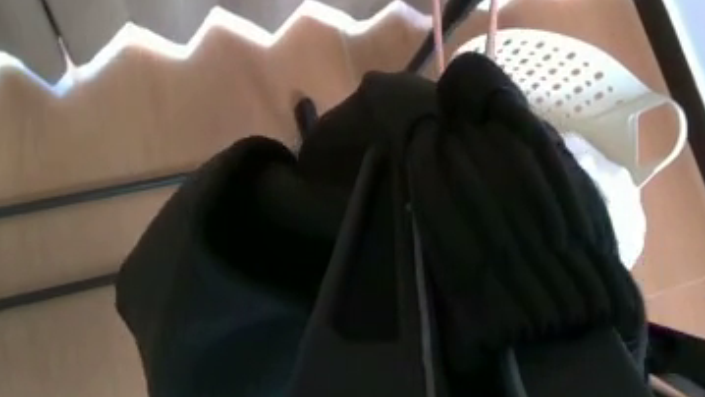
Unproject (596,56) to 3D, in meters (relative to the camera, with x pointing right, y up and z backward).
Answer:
(0.476, 0.280, -1.226)

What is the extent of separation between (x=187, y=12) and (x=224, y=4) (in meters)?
0.10

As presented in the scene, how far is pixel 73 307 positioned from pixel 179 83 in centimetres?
48.7

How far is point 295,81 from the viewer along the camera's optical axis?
1.42 metres

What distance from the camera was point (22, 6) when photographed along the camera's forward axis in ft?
3.40

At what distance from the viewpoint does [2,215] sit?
120.8 centimetres

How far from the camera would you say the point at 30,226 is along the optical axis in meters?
1.22

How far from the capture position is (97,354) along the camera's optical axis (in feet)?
3.92

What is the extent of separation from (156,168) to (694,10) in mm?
1318

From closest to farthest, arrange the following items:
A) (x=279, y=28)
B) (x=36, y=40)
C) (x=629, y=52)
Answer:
(x=36, y=40) < (x=279, y=28) < (x=629, y=52)

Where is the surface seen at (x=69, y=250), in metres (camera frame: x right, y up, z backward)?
(-0.521, -0.094, -1.222)

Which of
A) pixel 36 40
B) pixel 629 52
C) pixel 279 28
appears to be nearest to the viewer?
pixel 36 40

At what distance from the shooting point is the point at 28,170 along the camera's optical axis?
124.4 centimetres

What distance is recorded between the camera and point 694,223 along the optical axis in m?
1.55

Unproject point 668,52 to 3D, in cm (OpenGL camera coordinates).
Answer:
(82.9, 38.5, -162.8)

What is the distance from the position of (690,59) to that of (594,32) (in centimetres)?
24.9

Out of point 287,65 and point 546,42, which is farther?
point 287,65

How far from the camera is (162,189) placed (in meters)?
1.28

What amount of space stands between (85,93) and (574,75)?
988mm

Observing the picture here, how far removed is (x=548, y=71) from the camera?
130.7cm

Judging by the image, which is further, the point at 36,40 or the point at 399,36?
the point at 399,36

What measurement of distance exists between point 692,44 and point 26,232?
1.56 m
